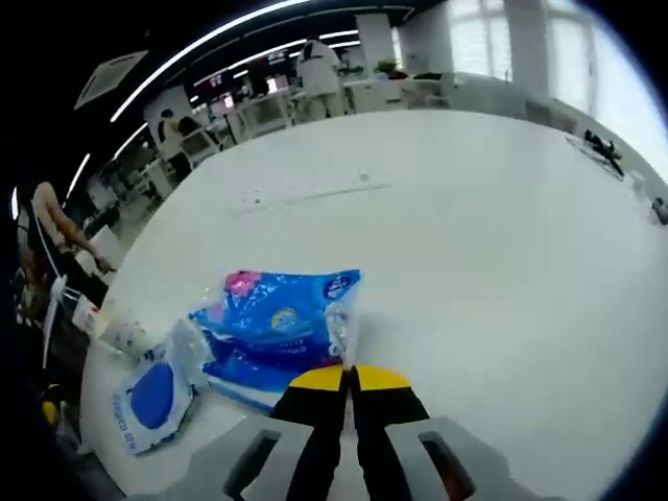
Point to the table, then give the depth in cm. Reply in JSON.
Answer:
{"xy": [501, 230], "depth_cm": 24.2}

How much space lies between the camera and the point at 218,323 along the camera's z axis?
14.1 cm

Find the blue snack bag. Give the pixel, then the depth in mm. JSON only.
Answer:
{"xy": [277, 317], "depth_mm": 136}

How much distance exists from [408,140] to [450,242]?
0.374m

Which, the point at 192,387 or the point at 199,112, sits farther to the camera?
the point at 199,112

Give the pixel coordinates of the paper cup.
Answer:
(123, 336)

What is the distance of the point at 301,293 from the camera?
0.145 m

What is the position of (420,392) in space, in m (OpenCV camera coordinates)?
(0.061, 0.107, 0.147)

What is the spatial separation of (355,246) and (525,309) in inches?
8.31

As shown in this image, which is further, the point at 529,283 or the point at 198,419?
the point at 529,283

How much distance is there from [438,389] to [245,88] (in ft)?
12.368

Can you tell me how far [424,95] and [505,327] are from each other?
11.522 ft

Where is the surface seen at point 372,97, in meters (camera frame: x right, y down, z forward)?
(0.361, -2.117, 2.286)

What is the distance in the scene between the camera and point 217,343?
5.47 inches

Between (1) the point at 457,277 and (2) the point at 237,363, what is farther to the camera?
(1) the point at 457,277

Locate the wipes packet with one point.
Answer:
(151, 391)

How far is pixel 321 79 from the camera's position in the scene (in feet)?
5.973

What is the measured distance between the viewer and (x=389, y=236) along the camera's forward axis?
26.9cm

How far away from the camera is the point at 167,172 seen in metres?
2.489

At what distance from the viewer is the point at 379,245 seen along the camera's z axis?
26.1 centimetres

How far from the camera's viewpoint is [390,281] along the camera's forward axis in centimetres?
22.5

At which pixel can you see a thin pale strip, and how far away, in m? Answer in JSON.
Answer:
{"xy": [313, 192], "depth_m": 0.374}
